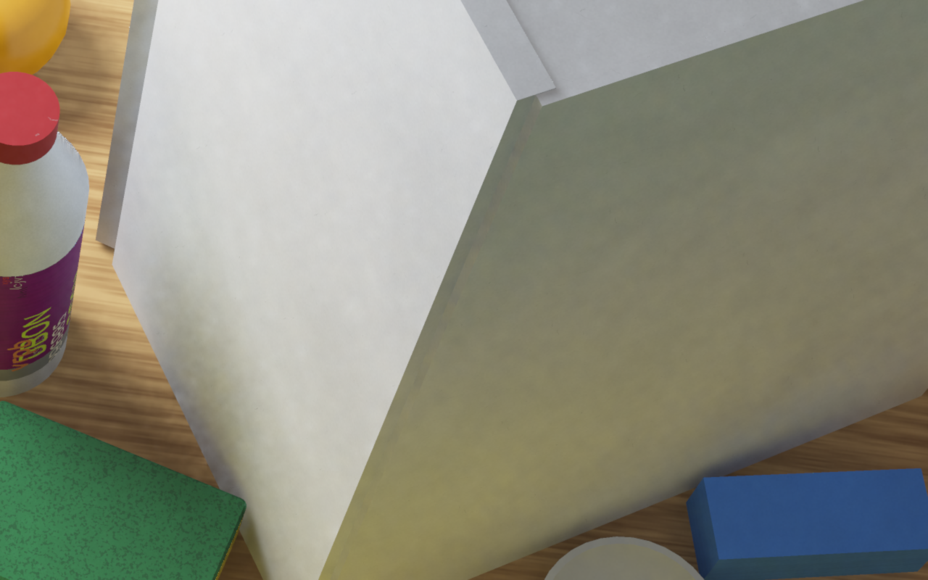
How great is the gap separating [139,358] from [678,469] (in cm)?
22.3

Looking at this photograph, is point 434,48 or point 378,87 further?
point 378,87

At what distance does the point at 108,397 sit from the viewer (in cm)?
102.4

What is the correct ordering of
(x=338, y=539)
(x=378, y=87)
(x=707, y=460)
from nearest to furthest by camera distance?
(x=378, y=87) < (x=338, y=539) < (x=707, y=460)

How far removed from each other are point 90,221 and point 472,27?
1.415 ft

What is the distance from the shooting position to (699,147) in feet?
2.388

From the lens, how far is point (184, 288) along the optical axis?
97.0cm

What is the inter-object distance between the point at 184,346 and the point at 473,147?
1.101 feet

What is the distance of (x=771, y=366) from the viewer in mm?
955

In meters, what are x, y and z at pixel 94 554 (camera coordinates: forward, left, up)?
(0.960, 0.139, -0.100)

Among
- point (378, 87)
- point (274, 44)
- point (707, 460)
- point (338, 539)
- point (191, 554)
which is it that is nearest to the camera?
point (378, 87)

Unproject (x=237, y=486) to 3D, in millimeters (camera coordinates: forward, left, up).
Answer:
(992, 88, -77)

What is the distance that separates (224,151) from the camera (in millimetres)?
875

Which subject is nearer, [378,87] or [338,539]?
[378,87]

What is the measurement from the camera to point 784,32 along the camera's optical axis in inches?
26.91

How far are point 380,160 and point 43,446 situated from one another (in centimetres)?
28.3

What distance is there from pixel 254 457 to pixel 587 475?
126mm

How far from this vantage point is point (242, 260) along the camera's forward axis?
895 mm

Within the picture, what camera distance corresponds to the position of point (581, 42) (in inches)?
26.14

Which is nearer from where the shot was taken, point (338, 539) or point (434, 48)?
point (434, 48)

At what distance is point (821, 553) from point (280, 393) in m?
0.252

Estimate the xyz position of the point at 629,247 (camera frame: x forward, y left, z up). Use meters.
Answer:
(0.773, -0.050, 0.013)

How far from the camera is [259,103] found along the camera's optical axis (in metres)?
0.826
